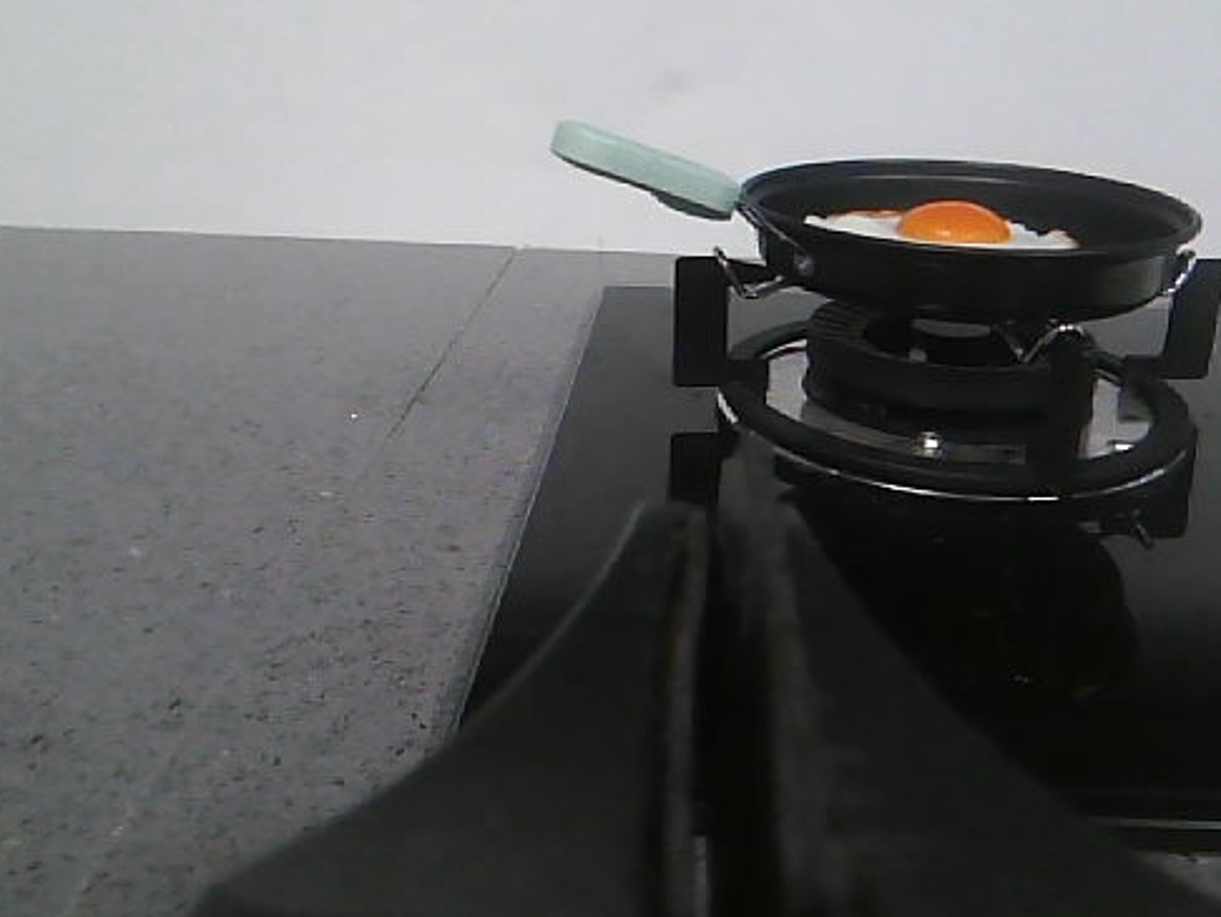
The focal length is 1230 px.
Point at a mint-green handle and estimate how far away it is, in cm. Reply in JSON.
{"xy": [689, 187], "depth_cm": 38.8}
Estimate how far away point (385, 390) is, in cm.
49.8
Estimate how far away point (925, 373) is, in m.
0.431
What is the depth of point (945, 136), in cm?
73.2
